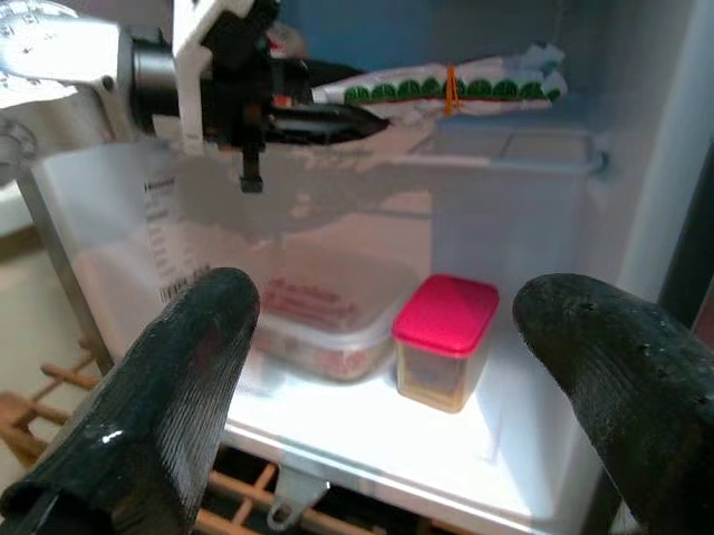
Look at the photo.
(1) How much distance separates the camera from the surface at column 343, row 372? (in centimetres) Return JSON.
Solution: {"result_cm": 36}
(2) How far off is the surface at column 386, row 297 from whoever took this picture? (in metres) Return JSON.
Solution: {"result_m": 0.37}
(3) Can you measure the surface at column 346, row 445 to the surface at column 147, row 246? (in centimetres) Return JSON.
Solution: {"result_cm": 23}
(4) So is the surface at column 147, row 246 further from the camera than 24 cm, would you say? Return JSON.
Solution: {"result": true}
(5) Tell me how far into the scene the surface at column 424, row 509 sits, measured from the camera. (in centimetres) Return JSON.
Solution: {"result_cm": 29}
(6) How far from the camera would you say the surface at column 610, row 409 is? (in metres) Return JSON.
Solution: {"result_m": 0.07}
